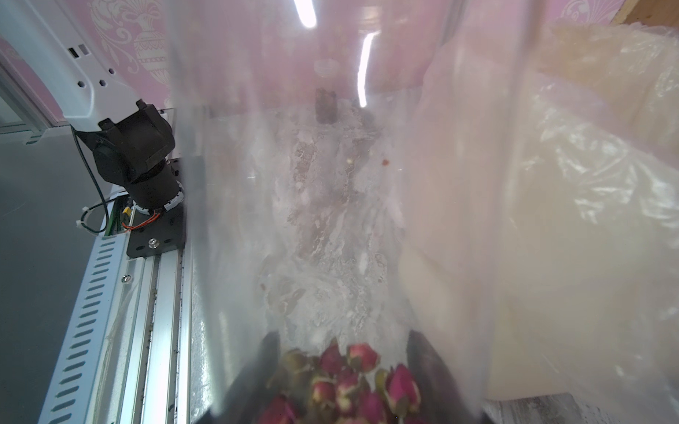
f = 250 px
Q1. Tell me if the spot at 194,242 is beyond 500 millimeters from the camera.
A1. no

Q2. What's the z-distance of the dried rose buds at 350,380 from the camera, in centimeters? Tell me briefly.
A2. The distance from the camera to the dried rose buds at 350,380 is 6.8 centimeters.

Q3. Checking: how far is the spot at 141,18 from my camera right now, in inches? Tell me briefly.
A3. Seen from the camera, the spot at 141,18 lies at a depth of 19.0 inches.

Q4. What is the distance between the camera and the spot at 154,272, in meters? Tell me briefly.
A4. Along the camera's viewing axis, the spot at 154,272 is 0.343 meters out.

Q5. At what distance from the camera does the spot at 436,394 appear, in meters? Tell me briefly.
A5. The z-distance from the camera to the spot at 436,394 is 0.069 meters.

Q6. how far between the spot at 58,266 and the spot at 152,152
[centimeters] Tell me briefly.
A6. The 3D distance between the spot at 58,266 and the spot at 152,152 comes to 19.8 centimeters.

